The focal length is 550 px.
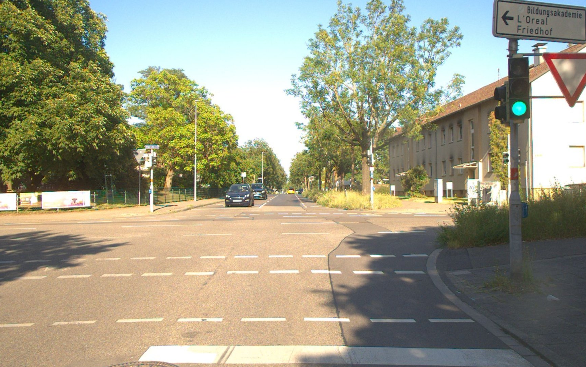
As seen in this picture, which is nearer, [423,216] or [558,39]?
[558,39]

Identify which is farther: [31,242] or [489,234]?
[31,242]

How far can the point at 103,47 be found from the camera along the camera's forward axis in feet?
111

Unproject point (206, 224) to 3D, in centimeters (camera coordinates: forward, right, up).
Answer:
(2057, -322, -145)

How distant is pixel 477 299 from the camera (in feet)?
23.4

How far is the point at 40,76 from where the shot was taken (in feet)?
93.0

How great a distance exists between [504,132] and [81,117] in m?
22.8

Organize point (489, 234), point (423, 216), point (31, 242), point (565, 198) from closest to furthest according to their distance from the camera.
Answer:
1. point (489, 234)
2. point (565, 198)
3. point (31, 242)
4. point (423, 216)

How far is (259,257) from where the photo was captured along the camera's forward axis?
440 inches

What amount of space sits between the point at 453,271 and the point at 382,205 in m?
21.9

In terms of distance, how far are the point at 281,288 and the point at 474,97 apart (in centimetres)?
4386

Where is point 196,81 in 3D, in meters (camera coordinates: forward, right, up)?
(53.95, -9.46, 9.52)

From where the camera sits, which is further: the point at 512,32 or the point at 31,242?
the point at 31,242

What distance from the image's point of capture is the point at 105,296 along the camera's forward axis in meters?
7.60

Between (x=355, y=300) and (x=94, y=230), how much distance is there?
13721 millimetres

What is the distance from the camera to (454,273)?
9062 mm

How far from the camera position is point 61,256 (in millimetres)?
11974

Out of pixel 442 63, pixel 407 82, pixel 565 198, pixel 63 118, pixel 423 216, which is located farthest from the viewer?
pixel 442 63

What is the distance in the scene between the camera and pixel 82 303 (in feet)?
23.8

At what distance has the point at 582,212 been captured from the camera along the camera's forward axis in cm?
1219

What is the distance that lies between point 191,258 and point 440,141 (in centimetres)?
4374

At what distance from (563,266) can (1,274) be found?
9.51m

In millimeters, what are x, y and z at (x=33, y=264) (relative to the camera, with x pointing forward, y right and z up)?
(10970, -5110, -1510)
